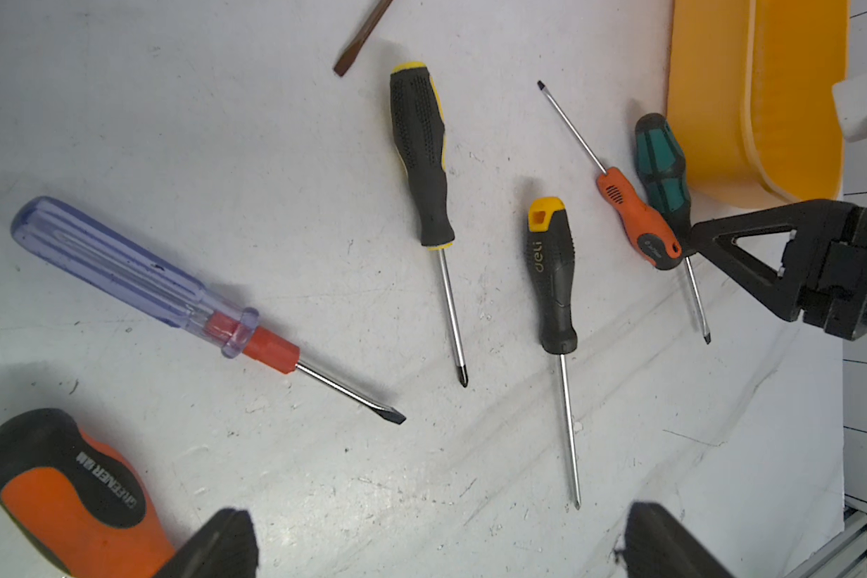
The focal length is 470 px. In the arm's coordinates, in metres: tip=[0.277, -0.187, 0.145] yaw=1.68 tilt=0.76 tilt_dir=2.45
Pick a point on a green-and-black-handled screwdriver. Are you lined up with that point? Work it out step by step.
Green-and-black-handled screwdriver: pixel (658, 169)
Where the gripper would land if it went straight down: (251, 389)
Error right in the picture ≈ 0.261 m
Error up in the picture ≈ 0.111 m
Picture right, in the arm's axes = (cos(yaw), sin(yaw)) = (cos(1.68), sin(1.68)) = (-0.109, 0.994)
Picture up, in the arm's axes = (-sin(yaw), cos(yaw)) = (-0.994, -0.109)
Move = error right × picture right + error up × picture up = 0.261 × (-0.109, 0.994) + 0.111 × (-0.994, -0.109) = (-0.139, 0.247) m
Target = tip + move = (0.277, -0.187) + (-0.139, 0.247) = (0.138, 0.060) m
Distance to move = √((-0.139)² + 0.247²) = 0.283 m
Lined up (within 0.02 m)? 0.283 ≥ 0.02, so no
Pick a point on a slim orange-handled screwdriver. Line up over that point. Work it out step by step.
Slim orange-handled screwdriver: pixel (638, 225)
Where the gripper would land if it went straight down: (251, 389)
Error right in the picture ≈ 0.247 m
Error up in the picture ≈ 0.076 m
Picture right, in the arm's axes = (cos(yaw), sin(yaw)) = (cos(1.68), sin(1.68)) = (-0.109, 0.994)
Picture up, in the arm's axes = (-sin(yaw), cos(yaw)) = (-0.994, -0.109)
Move = error right × picture right + error up × picture up = 0.247 × (-0.109, 0.994) + 0.076 × (-0.994, -0.109) = (-0.102, 0.237) m
Target = tip + move = (0.277, -0.187) + (-0.102, 0.237) = (0.175, 0.050) m
Distance to move = √((-0.102)² + 0.237²) = 0.258 m
Lined up to begin with (within 0.02 m)? 0.258 ≥ 0.02, so no
